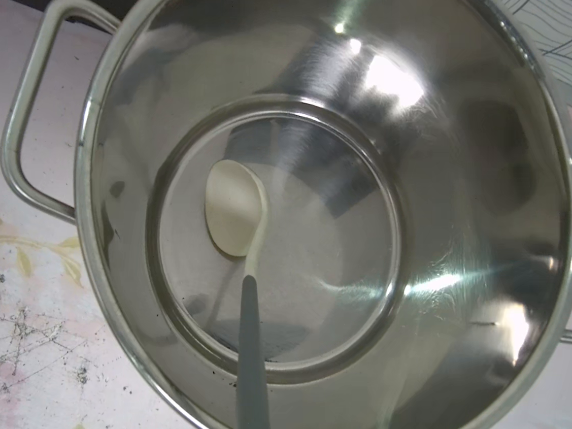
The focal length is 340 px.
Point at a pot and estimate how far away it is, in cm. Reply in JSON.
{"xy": [367, 83], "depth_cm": 28.1}
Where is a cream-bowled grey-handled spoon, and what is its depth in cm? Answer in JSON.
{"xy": [235, 188], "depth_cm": 28.5}
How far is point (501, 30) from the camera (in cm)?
19.2
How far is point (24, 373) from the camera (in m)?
0.304
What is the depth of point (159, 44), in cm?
18.8
